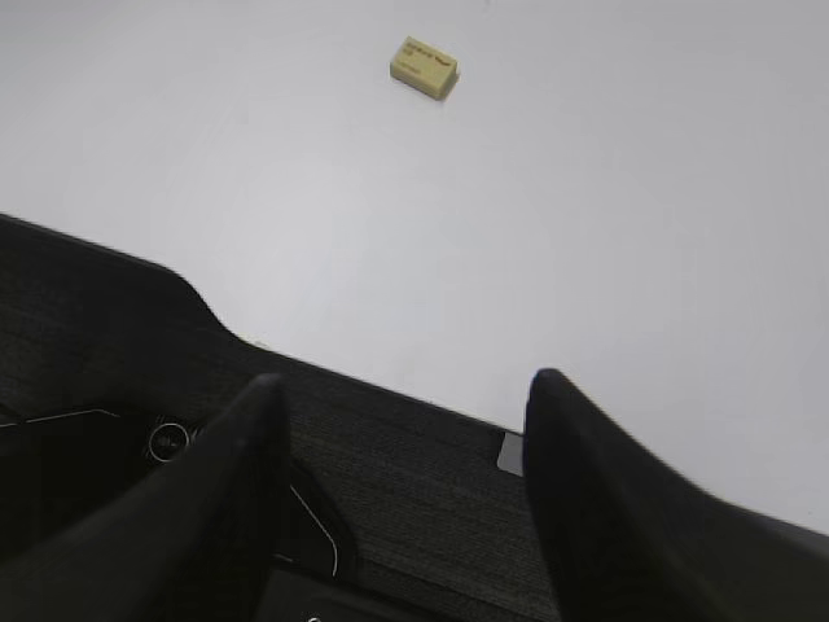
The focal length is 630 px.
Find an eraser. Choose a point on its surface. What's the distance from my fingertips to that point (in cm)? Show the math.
Where the fingertips would meet: at (411, 420), depth ≈ 12.1 cm
Eraser: at (421, 65), depth ≈ 34.8 cm
Ahead = object depth − fingertip depth = 34.8 − 12.1 = 22.7 cm
Right of the fingertips ≈ 0.4 cm
Down from the fingertips ≈ -14.7 cm
Straight-line distance = √(ahead² + right² + down²) = √(22.7² + 0.4² + (-14.7)²) = 27.0 cm
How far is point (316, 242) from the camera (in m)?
0.331
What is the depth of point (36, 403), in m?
0.986
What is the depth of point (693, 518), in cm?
7.4
